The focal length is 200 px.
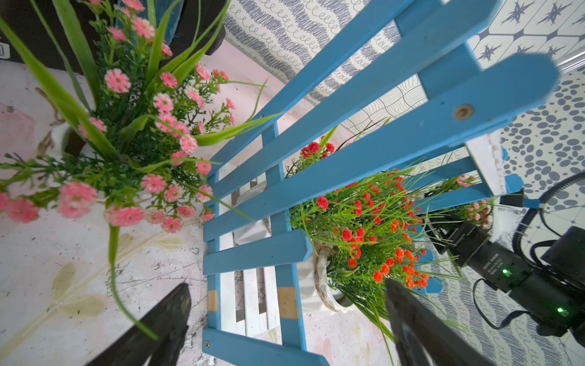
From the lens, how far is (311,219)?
182mm

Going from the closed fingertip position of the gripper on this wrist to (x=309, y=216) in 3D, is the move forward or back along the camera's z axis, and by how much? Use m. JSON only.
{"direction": "forward", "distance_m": 0.087}

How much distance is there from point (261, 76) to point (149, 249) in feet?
1.251

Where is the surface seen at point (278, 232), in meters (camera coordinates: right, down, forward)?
(-0.009, 0.042, 0.170)

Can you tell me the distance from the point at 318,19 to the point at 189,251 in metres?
0.472

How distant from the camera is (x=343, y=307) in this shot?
0.802 feet

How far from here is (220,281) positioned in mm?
235

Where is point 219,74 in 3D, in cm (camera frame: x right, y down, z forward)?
(-6.2, -8.7, 18.4)

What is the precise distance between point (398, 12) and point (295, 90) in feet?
0.265

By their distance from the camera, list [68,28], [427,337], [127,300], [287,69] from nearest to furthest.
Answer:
[427,337] → [68,28] → [127,300] → [287,69]

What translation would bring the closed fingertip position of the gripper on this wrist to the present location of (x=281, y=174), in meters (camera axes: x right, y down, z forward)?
(-0.006, -0.054, 0.085)

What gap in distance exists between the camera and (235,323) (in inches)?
9.32

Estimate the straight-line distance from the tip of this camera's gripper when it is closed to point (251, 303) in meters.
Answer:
0.191

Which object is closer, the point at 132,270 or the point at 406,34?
the point at 406,34

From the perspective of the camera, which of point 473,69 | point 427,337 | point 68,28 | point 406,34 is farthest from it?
point 68,28

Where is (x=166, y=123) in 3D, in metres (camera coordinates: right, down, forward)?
(-0.068, -0.028, 0.113)

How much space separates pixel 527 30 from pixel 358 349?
0.759 meters

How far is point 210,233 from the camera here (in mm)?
250

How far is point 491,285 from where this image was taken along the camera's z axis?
0.324 meters

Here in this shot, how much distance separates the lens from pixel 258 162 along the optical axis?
0.647ft

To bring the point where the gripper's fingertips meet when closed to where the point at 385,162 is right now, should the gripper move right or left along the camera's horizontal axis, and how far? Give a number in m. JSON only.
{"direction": "right", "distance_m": 0.050}

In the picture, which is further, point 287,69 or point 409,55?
point 287,69

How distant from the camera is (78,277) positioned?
178 mm

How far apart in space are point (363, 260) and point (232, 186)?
164 mm

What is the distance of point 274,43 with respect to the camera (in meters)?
0.468

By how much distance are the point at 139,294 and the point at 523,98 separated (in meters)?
0.296

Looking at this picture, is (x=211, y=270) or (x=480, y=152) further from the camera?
(x=211, y=270)
